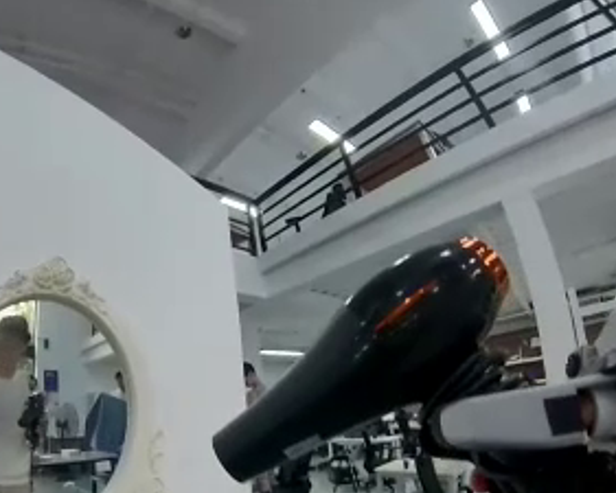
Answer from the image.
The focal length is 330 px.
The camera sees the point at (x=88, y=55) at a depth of 395 centimetres.
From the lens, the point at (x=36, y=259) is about 63 centimetres away.
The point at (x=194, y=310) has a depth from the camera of 100 centimetres.
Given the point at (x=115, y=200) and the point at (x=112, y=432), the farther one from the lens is the point at (x=115, y=200).
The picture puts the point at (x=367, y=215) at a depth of 320 centimetres.
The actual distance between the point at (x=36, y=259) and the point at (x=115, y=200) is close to 35 centimetres.
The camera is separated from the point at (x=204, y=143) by 529 centimetres.
